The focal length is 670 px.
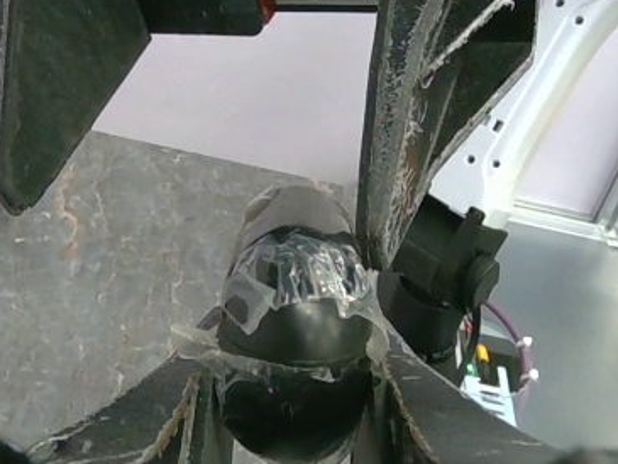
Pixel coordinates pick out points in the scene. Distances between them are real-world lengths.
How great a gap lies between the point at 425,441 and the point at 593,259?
0.754 m

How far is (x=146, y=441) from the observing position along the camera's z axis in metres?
0.077

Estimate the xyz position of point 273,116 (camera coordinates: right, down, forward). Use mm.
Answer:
(-43, -140, 803)

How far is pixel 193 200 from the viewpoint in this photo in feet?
2.336

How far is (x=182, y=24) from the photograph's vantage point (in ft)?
0.657

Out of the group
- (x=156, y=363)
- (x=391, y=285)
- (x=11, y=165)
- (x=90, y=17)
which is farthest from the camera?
(x=391, y=285)

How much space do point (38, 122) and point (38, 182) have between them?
0.048 feet

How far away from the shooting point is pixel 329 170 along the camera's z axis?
83.2cm

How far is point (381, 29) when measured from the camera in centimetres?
12.2

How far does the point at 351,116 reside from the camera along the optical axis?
2.598 feet

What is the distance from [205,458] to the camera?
86mm

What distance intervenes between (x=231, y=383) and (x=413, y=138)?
0.200 ft

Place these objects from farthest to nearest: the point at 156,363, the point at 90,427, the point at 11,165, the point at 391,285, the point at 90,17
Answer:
the point at 391,285, the point at 156,363, the point at 90,17, the point at 11,165, the point at 90,427

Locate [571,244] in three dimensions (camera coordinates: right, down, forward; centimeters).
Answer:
(30.9, 1.5, 78.2)

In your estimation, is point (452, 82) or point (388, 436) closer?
point (388, 436)

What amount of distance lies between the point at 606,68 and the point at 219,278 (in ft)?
1.593

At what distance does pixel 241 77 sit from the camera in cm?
78.2

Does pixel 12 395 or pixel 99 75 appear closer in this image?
pixel 99 75

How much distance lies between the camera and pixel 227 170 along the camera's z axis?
782 millimetres

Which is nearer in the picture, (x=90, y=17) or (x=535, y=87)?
(x=90, y=17)

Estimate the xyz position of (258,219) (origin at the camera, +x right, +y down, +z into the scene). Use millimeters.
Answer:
(-9, -2, 120)

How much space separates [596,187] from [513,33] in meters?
0.717

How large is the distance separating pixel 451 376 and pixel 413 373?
46.7cm
